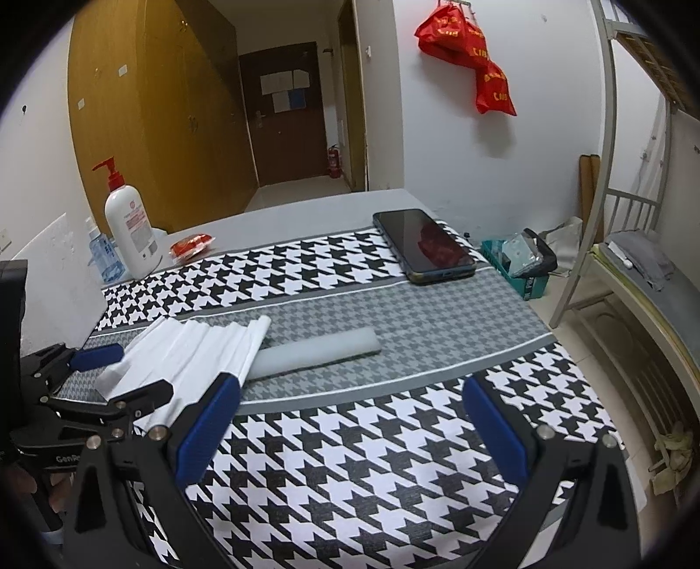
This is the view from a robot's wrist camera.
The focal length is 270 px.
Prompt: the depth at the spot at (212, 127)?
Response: 69.8 inches

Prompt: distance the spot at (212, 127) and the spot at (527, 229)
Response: 101.0 inches

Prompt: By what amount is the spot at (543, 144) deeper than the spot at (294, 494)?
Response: 37.8 inches

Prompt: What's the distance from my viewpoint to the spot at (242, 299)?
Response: 10.4 inches

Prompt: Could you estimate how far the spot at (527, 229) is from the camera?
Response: 52.2 inches

